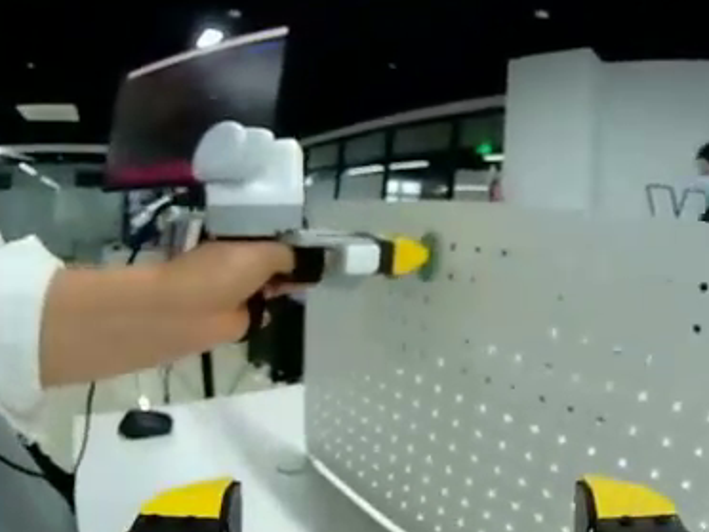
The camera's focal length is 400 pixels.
Point <511, 172> has a depth from the camera of 2.81m.
The z-distance from the camera to point <351, 506> is 0.45m.
Point <559, 178> sits 2.50m from the camera.
Along the camera's viewing axis, point <246, 351> is 3.20m out.
Point <73, 361> lies at roughly 0.20m from the camera.
A string stretched from point <559, 178> to point <351, 506> would measure 2.65m.
